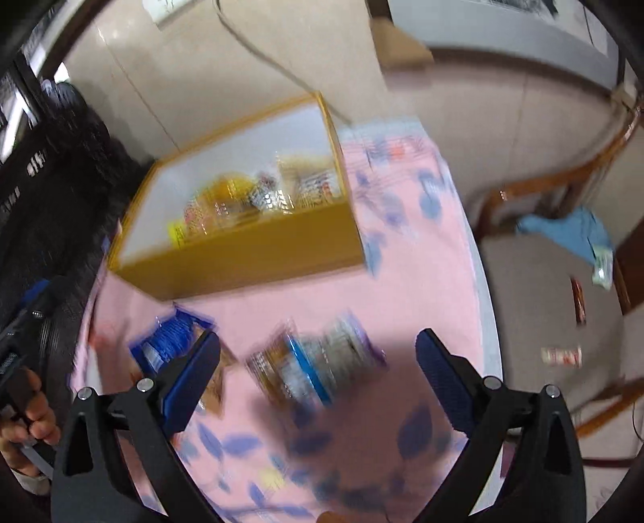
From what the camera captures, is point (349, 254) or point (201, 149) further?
point (201, 149)

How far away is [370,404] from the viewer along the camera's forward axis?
20.9 cm

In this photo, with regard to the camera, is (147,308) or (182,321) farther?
(147,308)

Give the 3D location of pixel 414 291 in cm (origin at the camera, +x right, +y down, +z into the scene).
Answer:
(10.2, 3.0, 25.1)

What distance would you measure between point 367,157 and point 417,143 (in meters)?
0.092

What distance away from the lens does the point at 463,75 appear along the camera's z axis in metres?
0.303

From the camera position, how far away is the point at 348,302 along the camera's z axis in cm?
26.9

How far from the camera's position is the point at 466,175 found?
525 mm

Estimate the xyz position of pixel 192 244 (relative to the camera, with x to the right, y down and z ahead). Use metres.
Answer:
(-0.120, -0.018, 0.211)

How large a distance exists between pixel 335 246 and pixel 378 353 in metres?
0.115

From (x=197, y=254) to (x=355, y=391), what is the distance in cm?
20.8

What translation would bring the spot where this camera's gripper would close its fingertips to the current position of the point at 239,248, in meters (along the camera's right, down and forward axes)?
(-0.076, -0.051, 0.096)

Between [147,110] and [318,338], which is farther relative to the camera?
[147,110]

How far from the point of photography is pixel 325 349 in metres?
0.223

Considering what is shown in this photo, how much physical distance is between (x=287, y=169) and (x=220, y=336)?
247mm

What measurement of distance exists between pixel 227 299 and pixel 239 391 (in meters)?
0.123

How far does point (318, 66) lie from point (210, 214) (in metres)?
0.318

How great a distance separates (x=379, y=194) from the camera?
329 mm

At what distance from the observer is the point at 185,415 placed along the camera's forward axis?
67 mm

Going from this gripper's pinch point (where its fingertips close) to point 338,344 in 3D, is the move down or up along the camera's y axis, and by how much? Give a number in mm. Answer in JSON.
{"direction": "down", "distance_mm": 40}

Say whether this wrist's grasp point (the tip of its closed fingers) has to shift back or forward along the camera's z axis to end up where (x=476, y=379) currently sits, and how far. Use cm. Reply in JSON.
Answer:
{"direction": "back", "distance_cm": 6.3}

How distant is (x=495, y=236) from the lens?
0.500 m

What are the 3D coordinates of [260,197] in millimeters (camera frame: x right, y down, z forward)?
(-90, -101, 362)

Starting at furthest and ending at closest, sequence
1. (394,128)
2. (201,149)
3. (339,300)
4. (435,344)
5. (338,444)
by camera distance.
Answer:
(394,128)
(201,149)
(339,300)
(338,444)
(435,344)

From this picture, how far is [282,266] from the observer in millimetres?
262

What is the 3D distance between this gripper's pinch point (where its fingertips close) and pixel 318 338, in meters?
0.112

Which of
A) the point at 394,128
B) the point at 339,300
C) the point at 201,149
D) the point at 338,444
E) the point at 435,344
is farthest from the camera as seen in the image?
the point at 394,128
